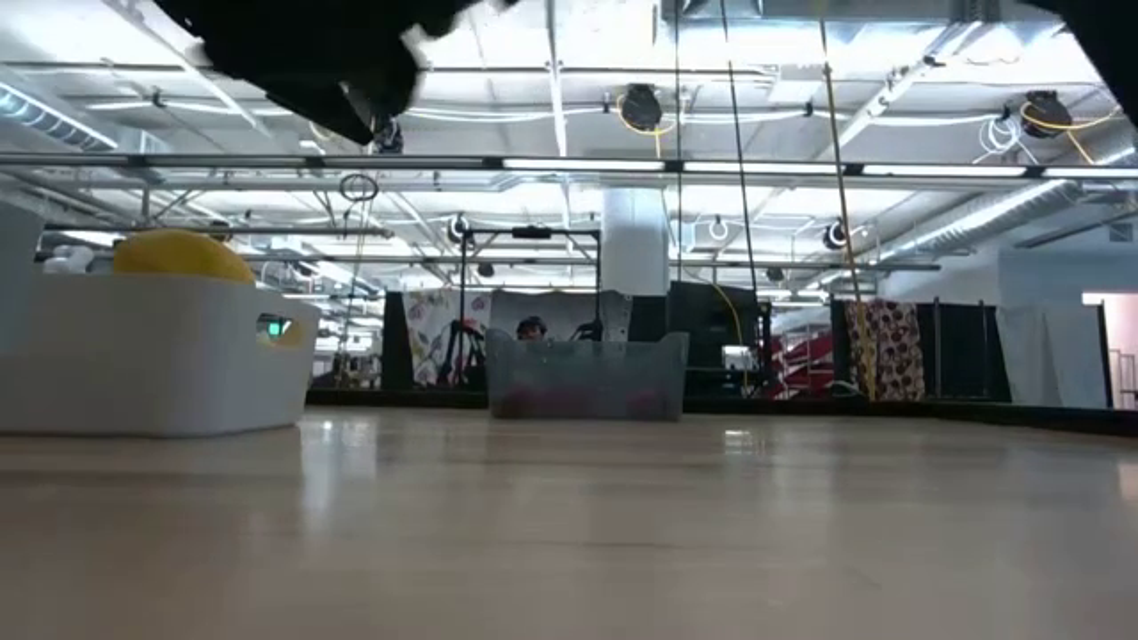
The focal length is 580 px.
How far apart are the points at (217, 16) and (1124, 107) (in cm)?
56.7
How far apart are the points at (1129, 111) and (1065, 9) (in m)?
0.077
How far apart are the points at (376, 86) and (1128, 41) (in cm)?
43.8
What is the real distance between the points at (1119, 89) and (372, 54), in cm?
45.1
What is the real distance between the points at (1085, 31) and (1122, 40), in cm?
2.0
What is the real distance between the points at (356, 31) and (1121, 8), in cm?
43.3
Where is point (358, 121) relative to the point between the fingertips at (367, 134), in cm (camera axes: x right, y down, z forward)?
0.2, -0.1, -2.2
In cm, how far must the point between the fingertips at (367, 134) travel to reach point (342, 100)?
3.1
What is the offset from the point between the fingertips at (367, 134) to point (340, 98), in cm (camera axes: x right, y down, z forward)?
-0.7, -1.3, -2.9
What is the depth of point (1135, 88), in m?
0.360
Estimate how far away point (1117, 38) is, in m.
0.352
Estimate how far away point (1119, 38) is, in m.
0.351
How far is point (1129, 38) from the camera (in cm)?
34.7
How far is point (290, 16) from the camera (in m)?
0.252
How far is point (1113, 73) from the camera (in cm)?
36.4
